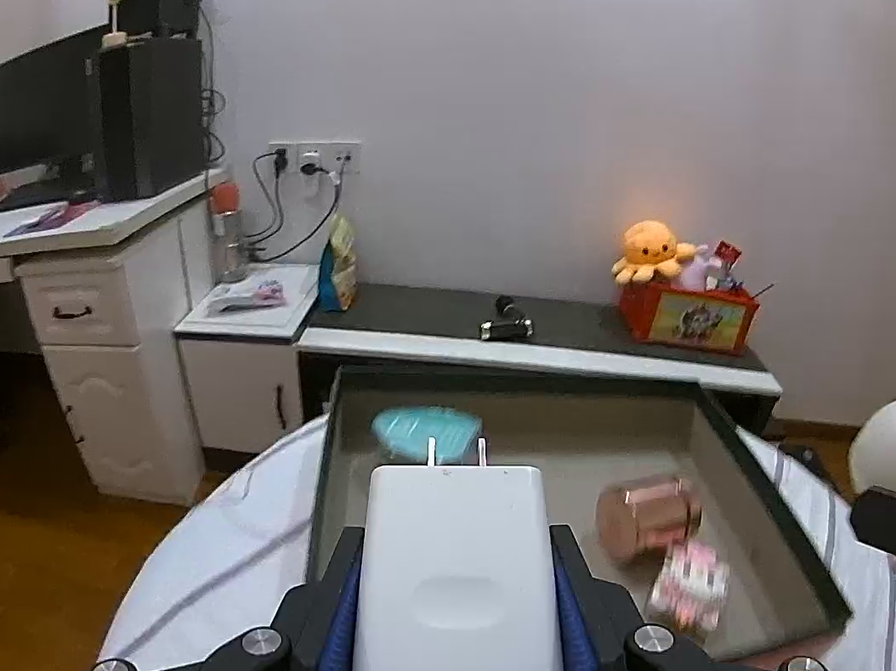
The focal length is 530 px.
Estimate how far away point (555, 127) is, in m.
1.161
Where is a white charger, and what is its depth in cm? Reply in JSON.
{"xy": [456, 578], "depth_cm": 9.4}
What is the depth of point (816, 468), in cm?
148.5
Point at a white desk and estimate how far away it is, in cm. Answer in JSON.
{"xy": [39, 239], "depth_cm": 77.3}
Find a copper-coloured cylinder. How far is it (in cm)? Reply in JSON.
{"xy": [647, 515], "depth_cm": 28.3}
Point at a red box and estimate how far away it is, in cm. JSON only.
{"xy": [689, 315], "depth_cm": 120.2}
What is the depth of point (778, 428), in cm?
119.1
